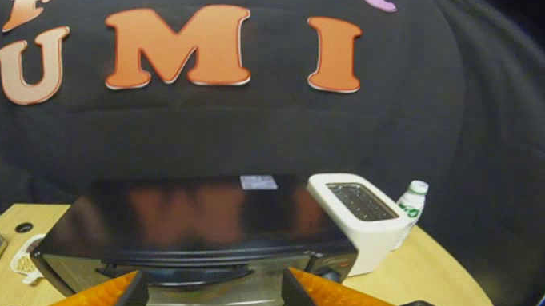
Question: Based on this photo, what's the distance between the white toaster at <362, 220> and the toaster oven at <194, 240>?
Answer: 26 centimeters

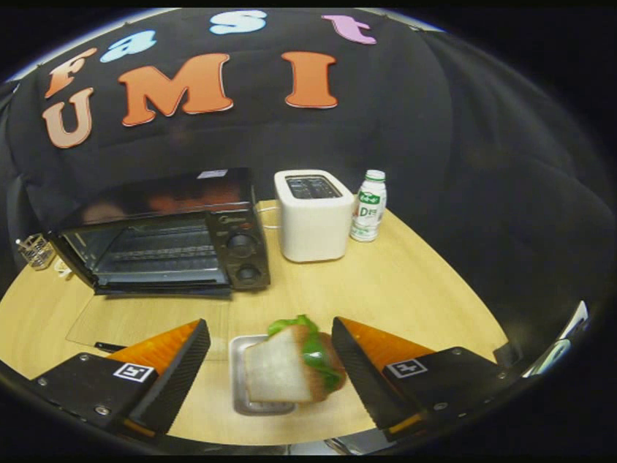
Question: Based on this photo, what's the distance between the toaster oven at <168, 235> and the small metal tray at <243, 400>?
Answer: 42 centimeters

